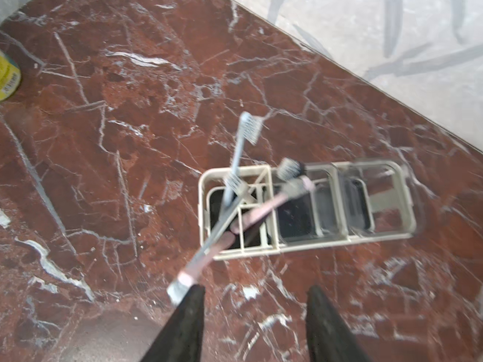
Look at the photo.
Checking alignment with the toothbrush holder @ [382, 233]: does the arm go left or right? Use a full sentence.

For alignment with the toothbrush holder @ [382, 233], the direction of travel is right.

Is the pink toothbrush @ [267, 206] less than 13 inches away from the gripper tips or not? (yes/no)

Yes

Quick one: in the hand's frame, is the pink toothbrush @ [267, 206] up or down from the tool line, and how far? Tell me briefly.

Move the gripper 0.05 metres down.

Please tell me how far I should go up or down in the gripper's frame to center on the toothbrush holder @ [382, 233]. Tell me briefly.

It's 0.10 metres down in the gripper's frame.

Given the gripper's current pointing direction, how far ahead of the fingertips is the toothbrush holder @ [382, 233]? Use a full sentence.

Along the tool axis, the toothbrush holder @ [382, 233] sits beyond the tool tip by 0.14 metres.

